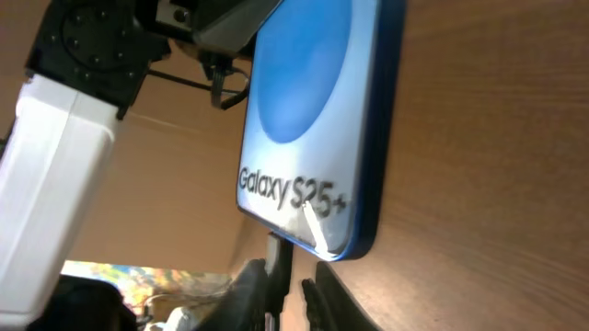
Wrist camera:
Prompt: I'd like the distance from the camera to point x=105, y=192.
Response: 29.4 in

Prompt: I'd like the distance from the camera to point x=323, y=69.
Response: 3.1 in

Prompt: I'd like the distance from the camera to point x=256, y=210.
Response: 4.0 in

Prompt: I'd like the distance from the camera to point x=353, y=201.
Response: 2.5 in

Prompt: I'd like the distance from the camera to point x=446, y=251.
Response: 12.8 in

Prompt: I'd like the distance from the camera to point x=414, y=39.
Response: 17.5 in

